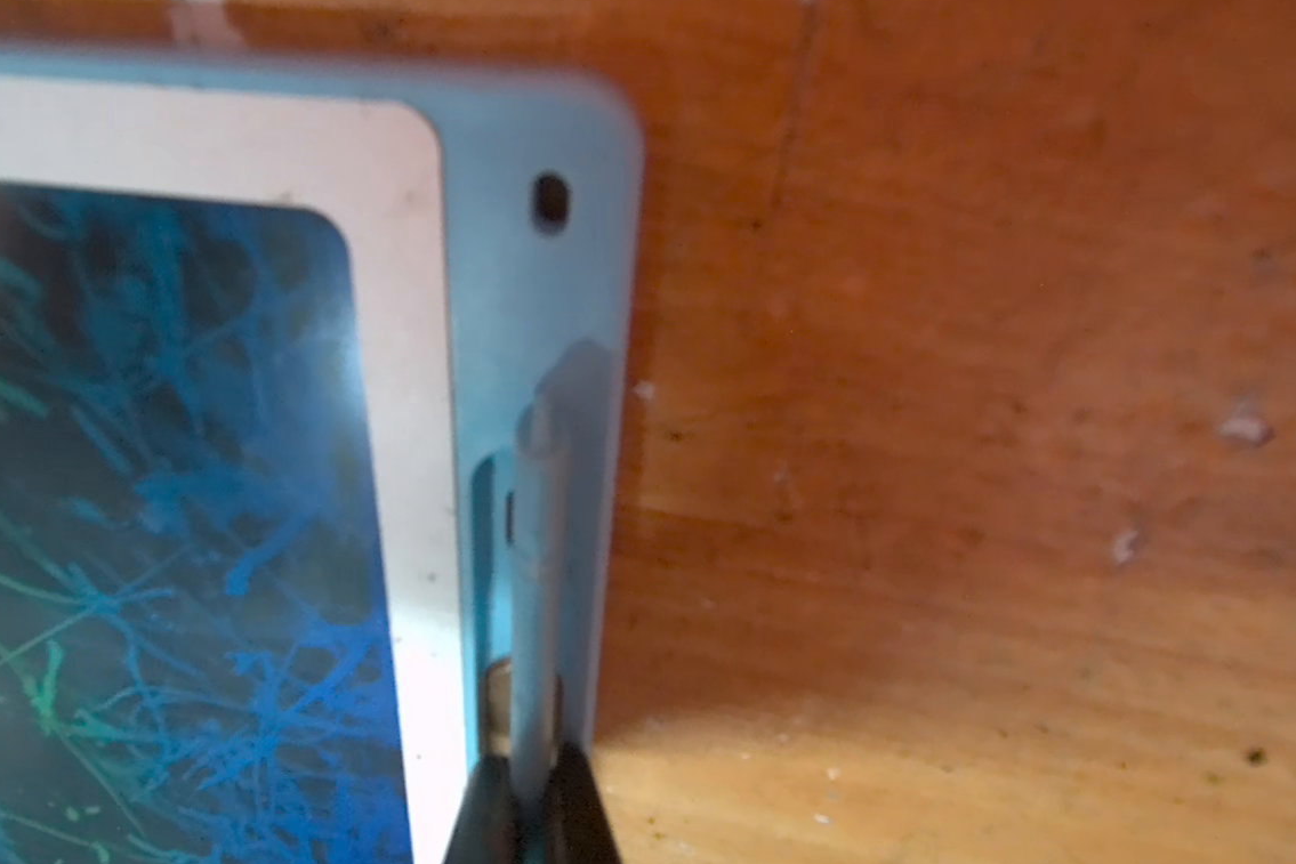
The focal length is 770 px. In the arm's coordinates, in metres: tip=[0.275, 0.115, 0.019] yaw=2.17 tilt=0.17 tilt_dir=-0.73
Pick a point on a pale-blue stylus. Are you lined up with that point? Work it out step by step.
Pale-blue stylus: pixel (542, 521)
Spot straight below the gripper: (550, 754)
Gap right in the picture ≈ -0.001 m
Gap up in the picture ≈ 0.042 m
Picture right, in the arm's axes = (cos(yaw), sin(yaw)) = (cos(2.17), sin(2.17)) = (-0.564, 0.826)
Picture up, in the arm's axes = (-sin(yaw), cos(yaw)) = (-0.826, -0.564)
Move = gap right · picture right + gap up · picture up = -0.001 · (-0.564, 0.826) + 0.042 · (-0.826, -0.564) = (-0.034, -0.025) m
Target = tip + move = (0.275, 0.115) + (-0.034, -0.025) = (0.241, 0.090) m
Distance to move = √((-0.034)² + (-0.025)²) = 0.042 m
Lined up (within 0.02 m)? 0.042 ≥ 0.02, so no
